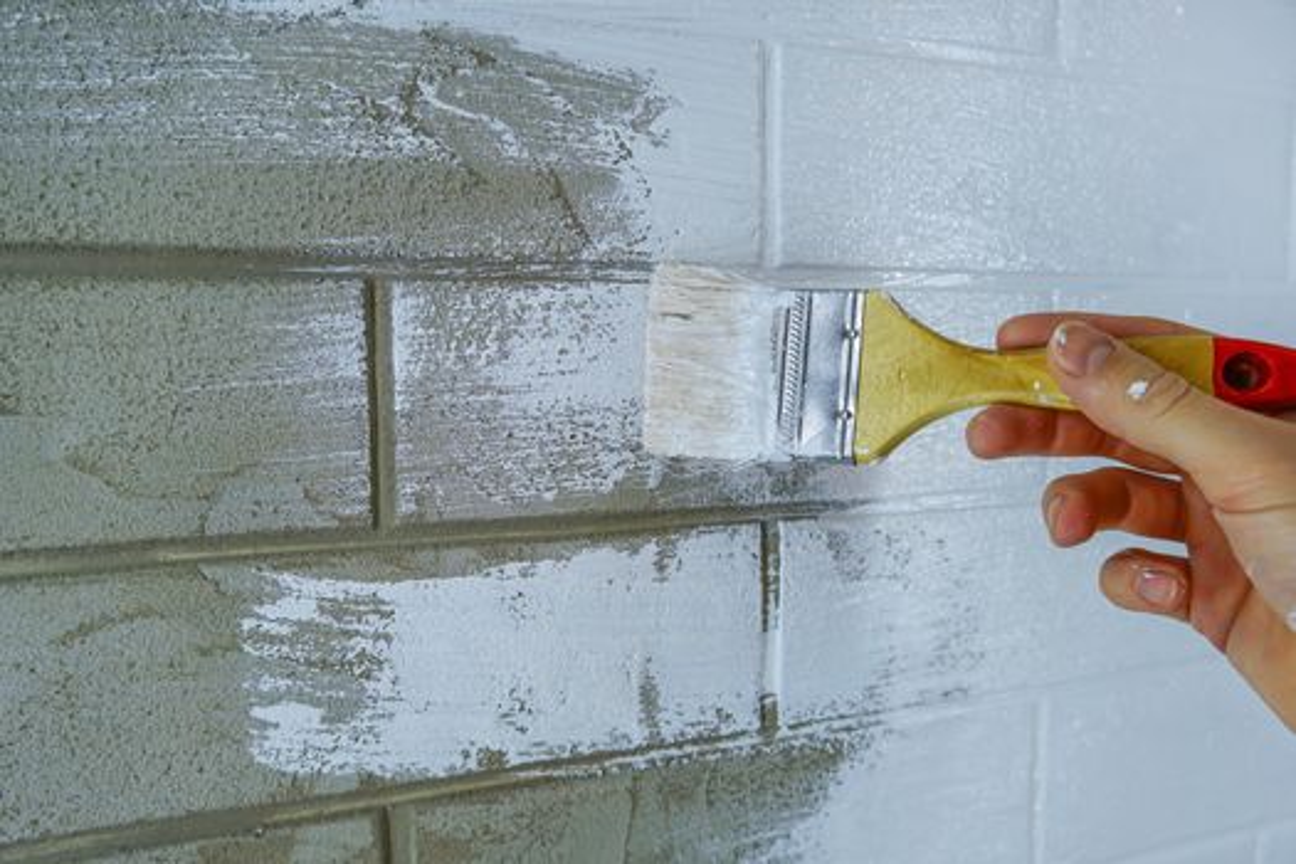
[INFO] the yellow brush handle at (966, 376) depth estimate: 37.9 cm
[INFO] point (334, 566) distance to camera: 40.3 cm
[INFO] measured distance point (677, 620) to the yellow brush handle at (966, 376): 11.9 cm
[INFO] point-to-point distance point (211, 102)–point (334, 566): 13.1 cm
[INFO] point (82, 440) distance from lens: 38.0 cm
